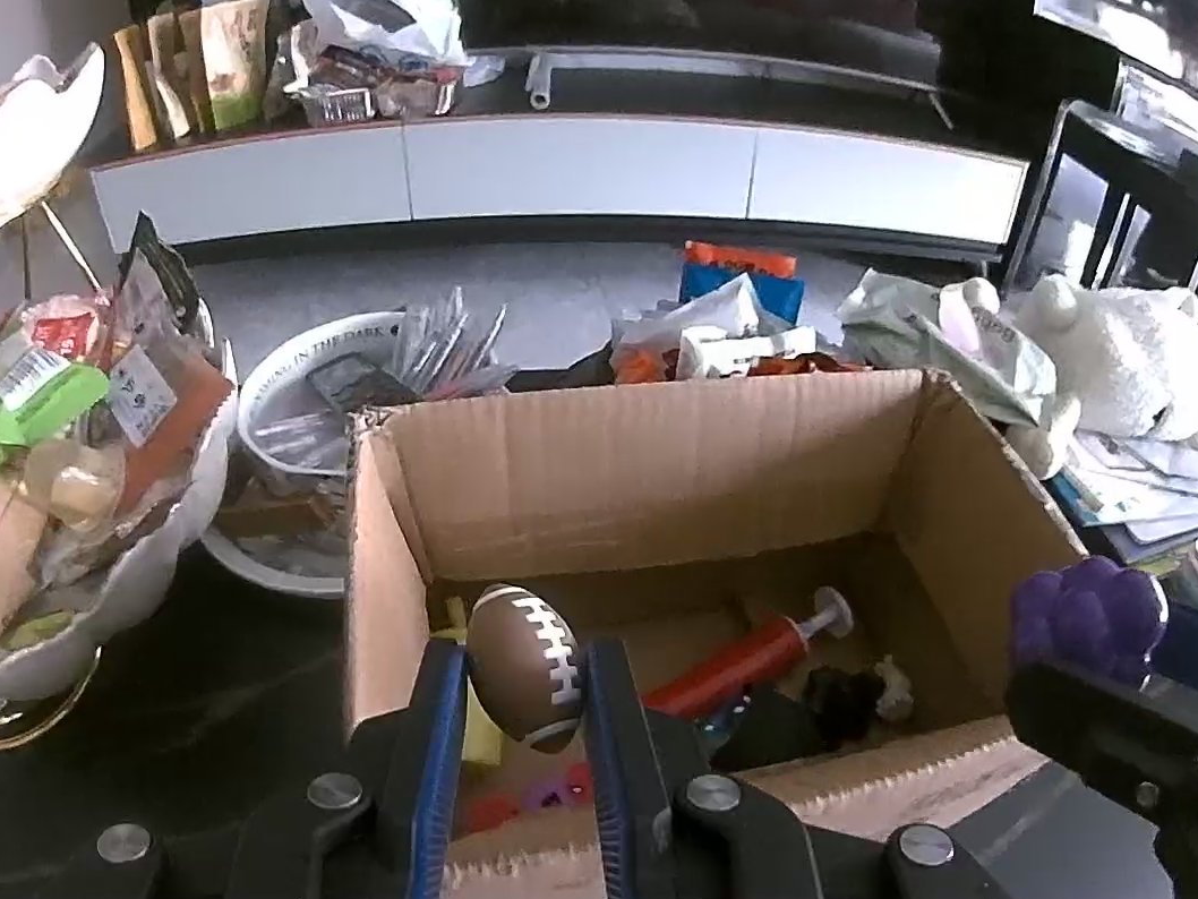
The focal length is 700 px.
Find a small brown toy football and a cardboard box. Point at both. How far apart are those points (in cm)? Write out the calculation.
Small brown toy football: at (523, 650), depth ≈ 11.6 cm
Cardboard box: at (668, 512), depth ≈ 25.7 cm
Offset in the image plane ≈ 5.7 cm
Depth offset = 25.7 - 11.6 = 14.1 cm
Distance = √(offset in the image plane² + depth offset²) = √(5.7² + 14.1²) = 15.2 cm
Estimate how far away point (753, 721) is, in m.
0.241
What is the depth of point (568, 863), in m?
0.132
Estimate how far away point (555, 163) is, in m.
1.182
